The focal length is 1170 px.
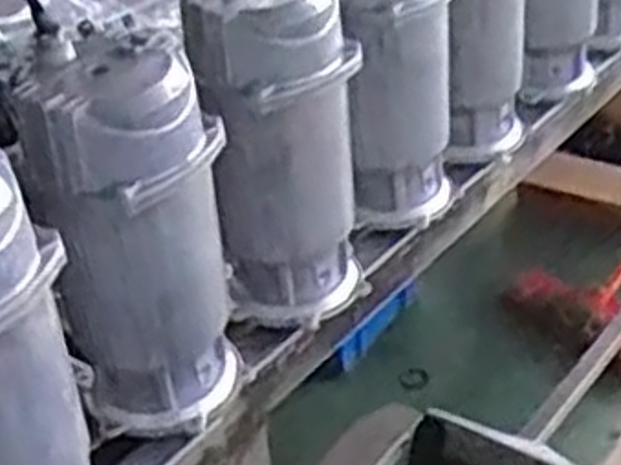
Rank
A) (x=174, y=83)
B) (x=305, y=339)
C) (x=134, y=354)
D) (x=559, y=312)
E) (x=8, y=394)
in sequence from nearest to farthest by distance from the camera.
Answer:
(x=8, y=394), (x=174, y=83), (x=134, y=354), (x=305, y=339), (x=559, y=312)

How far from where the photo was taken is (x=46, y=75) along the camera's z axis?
0.818 meters

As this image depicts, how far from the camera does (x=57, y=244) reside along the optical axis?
76.1 cm

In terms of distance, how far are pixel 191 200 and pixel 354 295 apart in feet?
0.884

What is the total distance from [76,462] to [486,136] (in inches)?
23.72

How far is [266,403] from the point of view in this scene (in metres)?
1.016

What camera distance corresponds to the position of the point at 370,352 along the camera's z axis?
88.20 inches

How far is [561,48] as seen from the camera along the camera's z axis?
4.294 feet

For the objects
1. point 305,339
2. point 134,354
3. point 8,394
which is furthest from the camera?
point 305,339

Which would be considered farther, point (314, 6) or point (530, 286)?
point (530, 286)

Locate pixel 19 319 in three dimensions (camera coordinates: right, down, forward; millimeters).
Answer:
(-173, 52, 722)

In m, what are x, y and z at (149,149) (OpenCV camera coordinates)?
(-0.108, -0.057, 0.809)

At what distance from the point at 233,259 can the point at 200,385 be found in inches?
4.78

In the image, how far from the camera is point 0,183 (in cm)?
71.8

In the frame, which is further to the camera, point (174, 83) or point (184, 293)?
point (184, 293)

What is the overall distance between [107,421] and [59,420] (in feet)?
0.544

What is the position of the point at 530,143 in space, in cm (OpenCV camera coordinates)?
(24.7, -10.0, 129.8)

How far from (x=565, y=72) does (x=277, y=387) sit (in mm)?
553

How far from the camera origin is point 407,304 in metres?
2.350

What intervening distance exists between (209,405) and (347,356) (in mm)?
1245

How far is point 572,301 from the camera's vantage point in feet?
7.632

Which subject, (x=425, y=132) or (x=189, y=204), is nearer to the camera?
(x=189, y=204)

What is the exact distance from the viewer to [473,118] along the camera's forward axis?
122.4 centimetres
